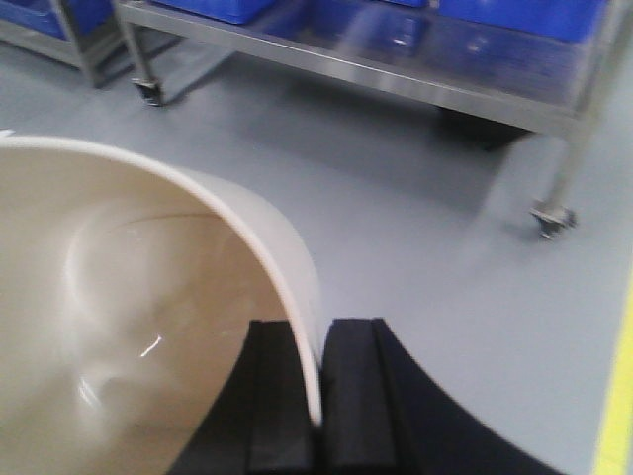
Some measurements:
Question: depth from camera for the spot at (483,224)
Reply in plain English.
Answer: The depth of the spot at (483,224) is 1.39 metres.

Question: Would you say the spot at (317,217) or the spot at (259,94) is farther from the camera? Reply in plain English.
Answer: Comparing the spot at (259,94) and the spot at (317,217), the more distant object is the spot at (259,94).

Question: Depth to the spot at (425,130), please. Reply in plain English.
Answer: The spot at (425,130) has a depth from the camera of 1.68 metres.

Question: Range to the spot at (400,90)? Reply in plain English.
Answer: The camera sees the spot at (400,90) at a depth of 1.21 metres.

